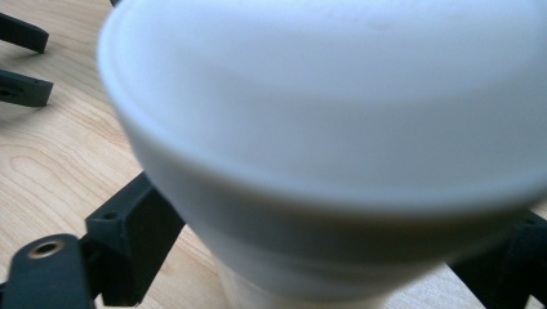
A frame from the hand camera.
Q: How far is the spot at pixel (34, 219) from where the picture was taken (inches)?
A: 6.6
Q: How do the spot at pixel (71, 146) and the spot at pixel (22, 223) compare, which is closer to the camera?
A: spot at pixel (22, 223)
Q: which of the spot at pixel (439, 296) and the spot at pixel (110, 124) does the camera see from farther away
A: spot at pixel (110, 124)
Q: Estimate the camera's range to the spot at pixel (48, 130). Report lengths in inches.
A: 8.4
